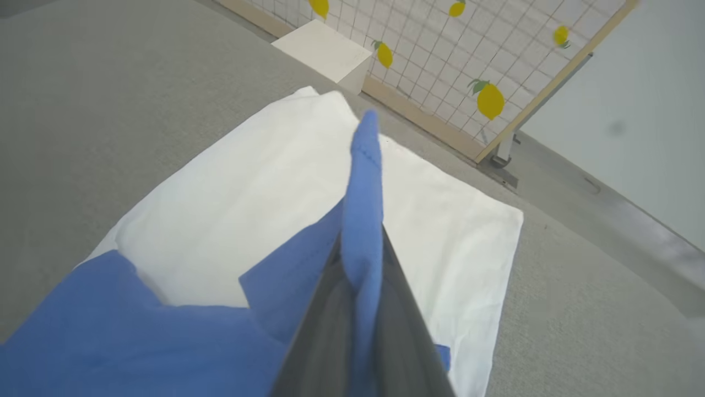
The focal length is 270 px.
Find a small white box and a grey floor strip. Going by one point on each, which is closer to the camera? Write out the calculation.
Small white box: pixel (324, 49), depth ≈ 79.6 cm
Grey floor strip: pixel (606, 203), depth ≈ 100.0 cm
Compare the depths: 79.6 < 100.0
Closer: small white box
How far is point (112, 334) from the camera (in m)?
0.18
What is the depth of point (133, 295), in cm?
19.7
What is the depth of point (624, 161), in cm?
82.4
